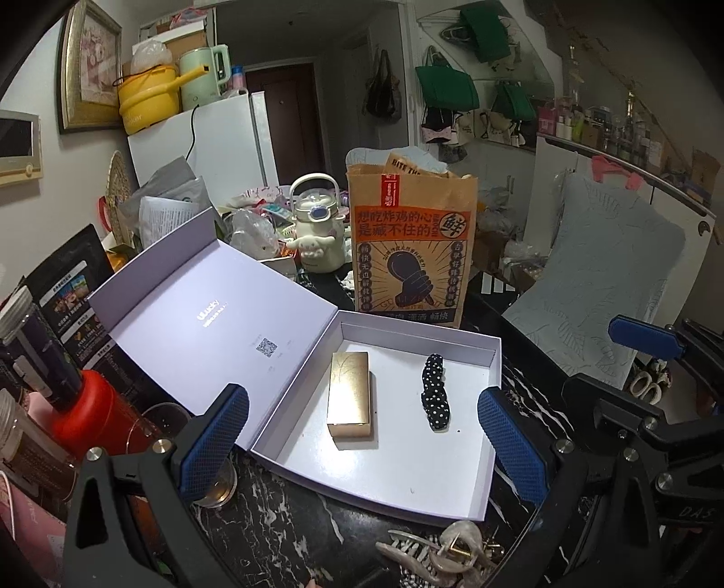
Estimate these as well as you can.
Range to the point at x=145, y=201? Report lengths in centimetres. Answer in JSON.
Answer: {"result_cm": 39.9}
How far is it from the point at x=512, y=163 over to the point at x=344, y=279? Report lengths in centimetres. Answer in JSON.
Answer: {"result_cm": 203.4}
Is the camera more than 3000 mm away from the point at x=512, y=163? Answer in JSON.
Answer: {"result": false}
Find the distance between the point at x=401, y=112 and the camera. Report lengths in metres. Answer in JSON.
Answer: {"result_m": 1.662}
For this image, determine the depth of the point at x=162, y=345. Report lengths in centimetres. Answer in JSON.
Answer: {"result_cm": 25.1}
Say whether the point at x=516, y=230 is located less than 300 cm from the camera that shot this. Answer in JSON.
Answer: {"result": true}
